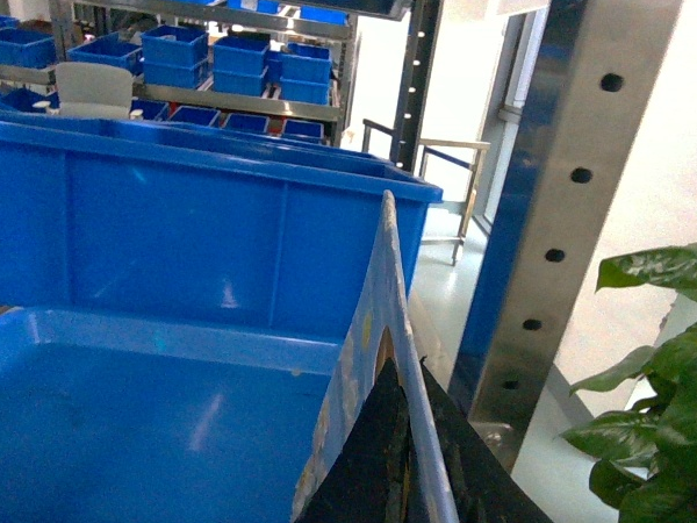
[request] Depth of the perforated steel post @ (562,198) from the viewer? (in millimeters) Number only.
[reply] 266
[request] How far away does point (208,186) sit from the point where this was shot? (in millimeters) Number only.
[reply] 406
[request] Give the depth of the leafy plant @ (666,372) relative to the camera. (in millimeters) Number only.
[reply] 912
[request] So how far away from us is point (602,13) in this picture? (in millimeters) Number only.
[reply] 233
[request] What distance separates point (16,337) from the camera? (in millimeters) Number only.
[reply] 399
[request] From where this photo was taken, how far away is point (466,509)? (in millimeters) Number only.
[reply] 61
